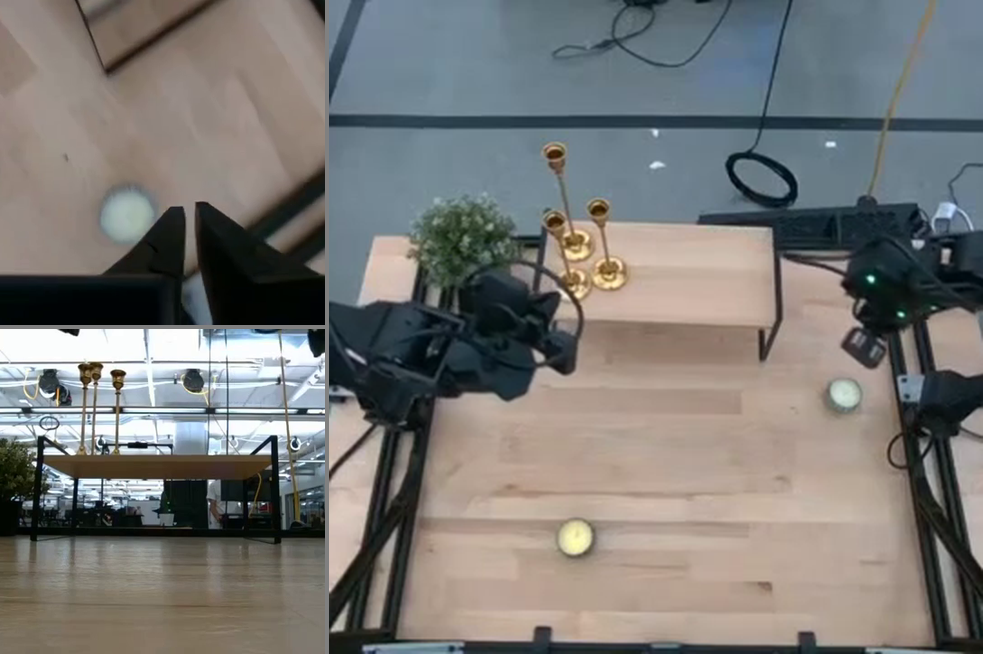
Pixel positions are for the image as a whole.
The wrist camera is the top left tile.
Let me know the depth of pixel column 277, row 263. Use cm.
6.1 cm
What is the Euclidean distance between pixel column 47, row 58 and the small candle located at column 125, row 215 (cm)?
19.0 cm
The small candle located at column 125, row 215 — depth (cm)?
30.1 cm
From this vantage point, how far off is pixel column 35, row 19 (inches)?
12.3 in
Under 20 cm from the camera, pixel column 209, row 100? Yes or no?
No
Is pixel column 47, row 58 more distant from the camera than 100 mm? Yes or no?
Yes
